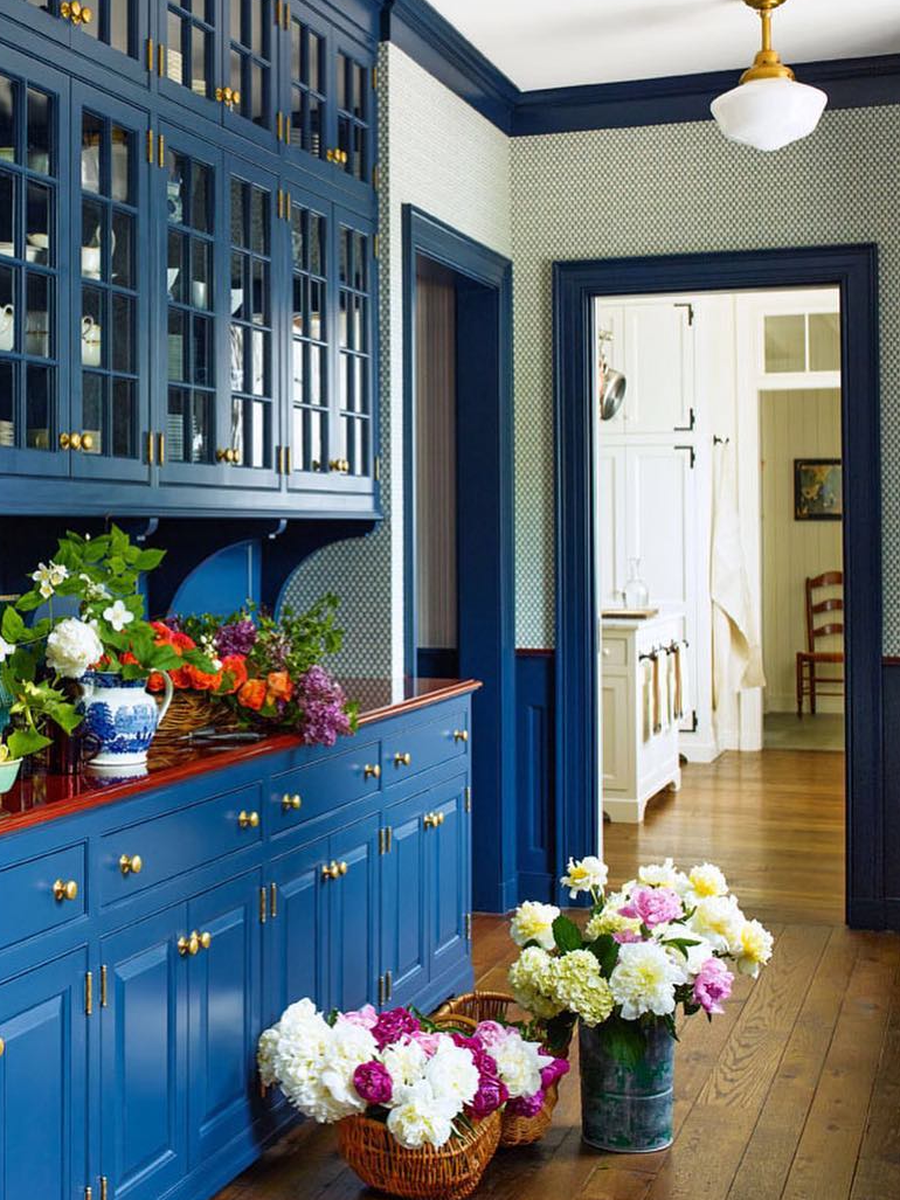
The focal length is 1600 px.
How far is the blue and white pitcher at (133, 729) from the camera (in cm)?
295.7
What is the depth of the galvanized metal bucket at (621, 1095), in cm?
343.9
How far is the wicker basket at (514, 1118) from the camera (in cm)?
363.5
